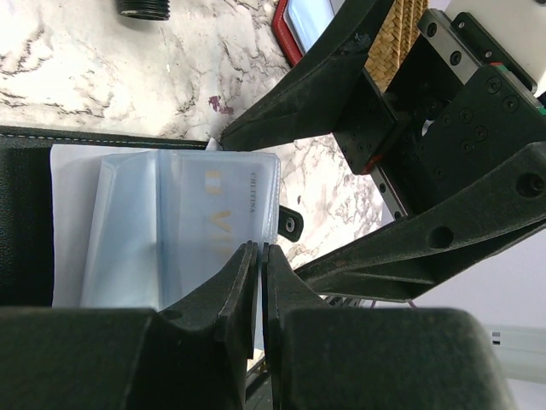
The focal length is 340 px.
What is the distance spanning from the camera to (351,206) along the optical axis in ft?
1.663

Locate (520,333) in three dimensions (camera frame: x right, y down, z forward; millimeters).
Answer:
(284, 144, 383)

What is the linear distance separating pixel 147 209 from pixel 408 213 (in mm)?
138

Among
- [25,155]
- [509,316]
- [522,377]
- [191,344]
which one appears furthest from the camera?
[509,316]

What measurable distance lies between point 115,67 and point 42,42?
2.9 centimetres

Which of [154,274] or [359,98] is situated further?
[359,98]

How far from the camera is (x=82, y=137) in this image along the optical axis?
0.134 metres

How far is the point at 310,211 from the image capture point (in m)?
0.366

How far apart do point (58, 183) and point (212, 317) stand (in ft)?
0.308

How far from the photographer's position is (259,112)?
0.612 feet

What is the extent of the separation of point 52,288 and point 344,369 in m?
0.136

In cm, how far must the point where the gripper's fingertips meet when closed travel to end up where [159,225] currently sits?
5.3

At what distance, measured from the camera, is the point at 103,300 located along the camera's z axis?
139 millimetres

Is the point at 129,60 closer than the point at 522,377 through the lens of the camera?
Yes

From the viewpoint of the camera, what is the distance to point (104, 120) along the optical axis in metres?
0.142

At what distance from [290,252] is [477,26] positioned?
0.235 m

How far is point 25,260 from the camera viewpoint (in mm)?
117

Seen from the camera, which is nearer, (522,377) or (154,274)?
(154,274)

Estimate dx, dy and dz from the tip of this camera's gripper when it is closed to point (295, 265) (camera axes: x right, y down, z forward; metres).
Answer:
(0.027, 0.039, 0.195)

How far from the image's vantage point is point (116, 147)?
0.482 feet

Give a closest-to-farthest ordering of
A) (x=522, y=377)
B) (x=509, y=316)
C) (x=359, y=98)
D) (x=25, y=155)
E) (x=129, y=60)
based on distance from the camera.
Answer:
(x=25, y=155)
(x=129, y=60)
(x=359, y=98)
(x=522, y=377)
(x=509, y=316)

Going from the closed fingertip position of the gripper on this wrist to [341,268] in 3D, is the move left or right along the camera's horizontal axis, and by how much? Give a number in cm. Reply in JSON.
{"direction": "right", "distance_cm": 3.6}

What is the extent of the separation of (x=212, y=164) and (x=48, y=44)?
75mm

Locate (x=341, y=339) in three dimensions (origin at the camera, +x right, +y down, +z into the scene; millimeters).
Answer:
(6, 13, 32)

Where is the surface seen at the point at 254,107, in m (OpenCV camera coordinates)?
(-0.012, -0.057, 0.188)

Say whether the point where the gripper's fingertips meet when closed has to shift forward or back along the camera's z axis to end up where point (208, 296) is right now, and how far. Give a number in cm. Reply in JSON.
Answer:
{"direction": "back", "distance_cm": 6.2}

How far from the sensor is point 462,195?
12.0cm
